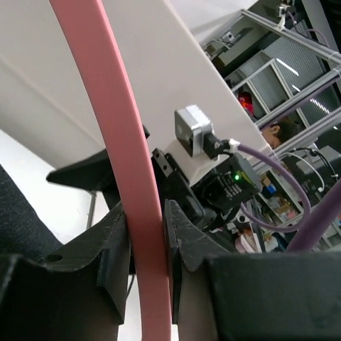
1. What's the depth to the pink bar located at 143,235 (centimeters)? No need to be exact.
11 cm
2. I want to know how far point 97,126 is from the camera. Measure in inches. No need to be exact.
33 in
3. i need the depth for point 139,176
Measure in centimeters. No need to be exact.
11 cm
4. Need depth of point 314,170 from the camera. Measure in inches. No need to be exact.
35 in
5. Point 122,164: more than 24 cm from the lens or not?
no
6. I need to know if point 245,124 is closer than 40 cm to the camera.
no
